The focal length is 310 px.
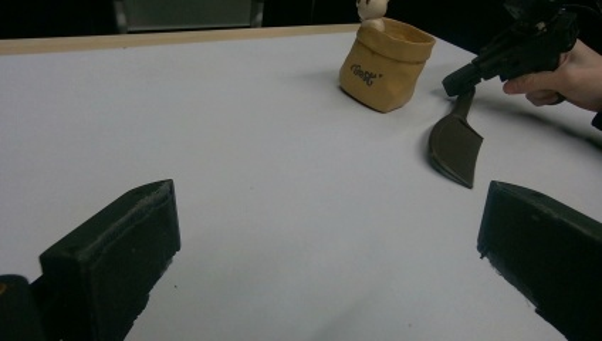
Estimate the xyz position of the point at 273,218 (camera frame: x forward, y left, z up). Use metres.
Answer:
(0.198, 0.018, -0.030)

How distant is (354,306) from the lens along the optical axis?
0.538ft

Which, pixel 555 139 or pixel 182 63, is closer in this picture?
pixel 182 63

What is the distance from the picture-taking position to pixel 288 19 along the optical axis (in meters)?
2.064

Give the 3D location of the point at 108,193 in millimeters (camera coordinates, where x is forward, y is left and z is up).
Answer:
(187, 118, -14)

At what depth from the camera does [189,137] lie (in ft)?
0.798

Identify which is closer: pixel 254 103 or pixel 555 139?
pixel 254 103

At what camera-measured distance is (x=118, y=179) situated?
0.646 feet

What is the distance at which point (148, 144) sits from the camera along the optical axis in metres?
0.228

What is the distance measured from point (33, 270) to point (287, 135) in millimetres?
187

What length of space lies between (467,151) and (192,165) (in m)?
0.254

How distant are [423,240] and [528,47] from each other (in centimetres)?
27.8

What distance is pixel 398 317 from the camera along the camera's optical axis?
16.4 centimetres

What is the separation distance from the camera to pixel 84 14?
1207 mm

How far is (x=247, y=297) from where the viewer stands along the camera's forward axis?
0.156 metres

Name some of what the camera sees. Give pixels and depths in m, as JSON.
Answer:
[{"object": "tan pouch", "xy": [386, 67], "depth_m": 0.304}, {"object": "dark comb", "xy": [453, 145], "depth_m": 0.293}]

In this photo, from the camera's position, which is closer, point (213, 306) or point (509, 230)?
point (509, 230)

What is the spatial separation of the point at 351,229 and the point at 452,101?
28.5cm
